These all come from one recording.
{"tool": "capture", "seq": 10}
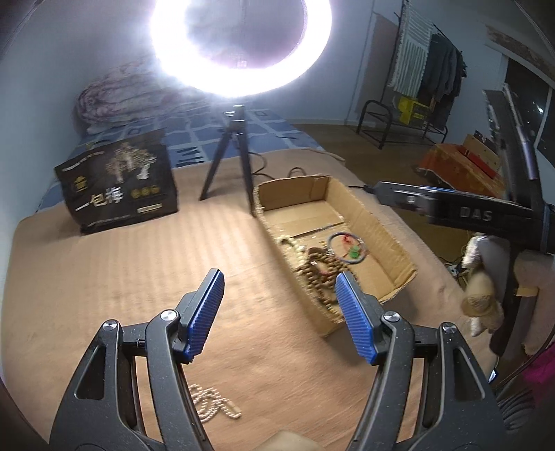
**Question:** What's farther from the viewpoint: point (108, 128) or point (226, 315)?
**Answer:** point (108, 128)

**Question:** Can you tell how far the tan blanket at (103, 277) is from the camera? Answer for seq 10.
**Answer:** 25.6 cm

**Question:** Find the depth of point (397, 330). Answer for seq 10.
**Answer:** 6.4 cm

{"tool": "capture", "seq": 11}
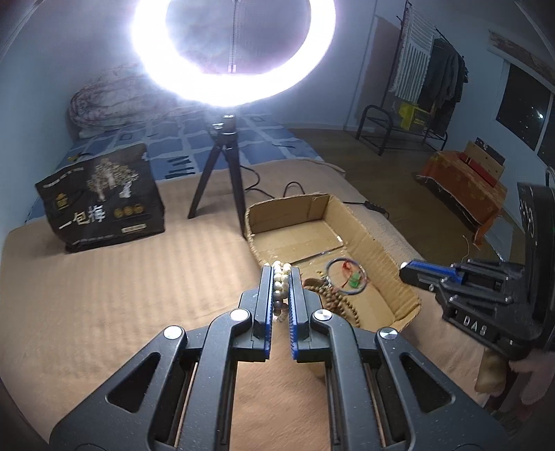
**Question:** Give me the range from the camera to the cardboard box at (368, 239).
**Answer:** 32.6 cm

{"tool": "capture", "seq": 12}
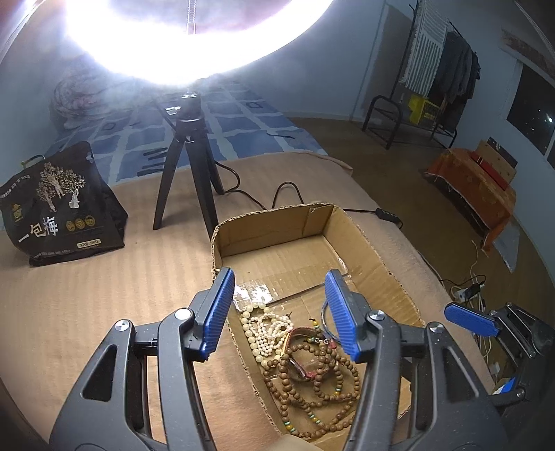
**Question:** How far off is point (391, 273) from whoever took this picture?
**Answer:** 21.8 cm

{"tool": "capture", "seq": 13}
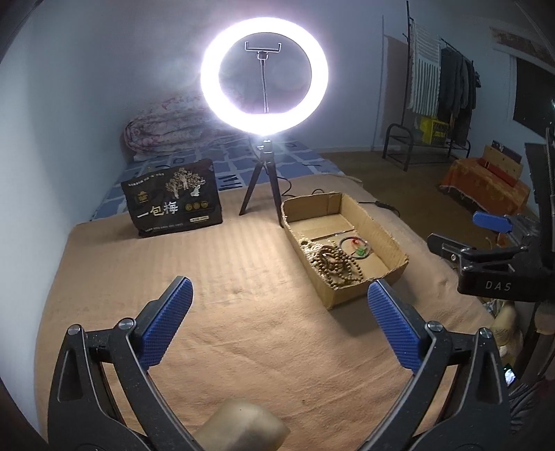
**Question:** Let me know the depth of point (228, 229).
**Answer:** 50.7 cm

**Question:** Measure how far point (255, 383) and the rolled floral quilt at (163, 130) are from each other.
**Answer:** 118.2 cm

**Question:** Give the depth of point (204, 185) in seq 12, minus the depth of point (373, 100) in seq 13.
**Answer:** -156.1 cm

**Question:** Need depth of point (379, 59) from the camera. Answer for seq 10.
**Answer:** 157.8 cm

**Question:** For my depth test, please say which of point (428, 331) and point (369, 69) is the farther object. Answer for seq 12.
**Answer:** point (369, 69)

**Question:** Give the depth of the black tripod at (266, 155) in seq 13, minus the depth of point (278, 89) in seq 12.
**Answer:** -96.2 cm

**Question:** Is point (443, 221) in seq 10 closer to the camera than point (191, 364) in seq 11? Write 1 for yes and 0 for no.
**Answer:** 0

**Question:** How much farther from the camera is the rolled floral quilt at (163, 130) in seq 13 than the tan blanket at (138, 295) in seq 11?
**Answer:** 71.7 cm

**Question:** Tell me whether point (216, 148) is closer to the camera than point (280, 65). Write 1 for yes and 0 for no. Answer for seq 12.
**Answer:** 1

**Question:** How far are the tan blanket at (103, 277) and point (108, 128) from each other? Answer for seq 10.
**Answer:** 88.6 cm

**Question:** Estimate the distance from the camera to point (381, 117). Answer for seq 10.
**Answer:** 164.3 cm

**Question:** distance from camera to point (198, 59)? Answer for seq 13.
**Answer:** 113.0 cm

